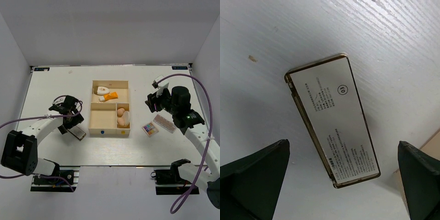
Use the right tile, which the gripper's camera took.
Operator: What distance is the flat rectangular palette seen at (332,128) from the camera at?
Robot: ~17.4 centimeters
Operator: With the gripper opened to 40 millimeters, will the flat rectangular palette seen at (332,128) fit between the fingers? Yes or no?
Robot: no
